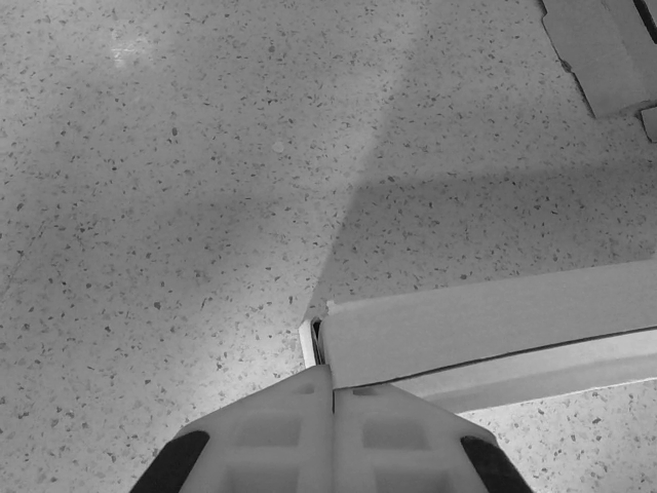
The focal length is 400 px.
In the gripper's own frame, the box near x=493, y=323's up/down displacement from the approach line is 0.9 centimetres up.
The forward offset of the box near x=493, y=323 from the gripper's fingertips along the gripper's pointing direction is 1.5 centimetres.
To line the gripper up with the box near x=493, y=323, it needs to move 4.1 centimetres right.
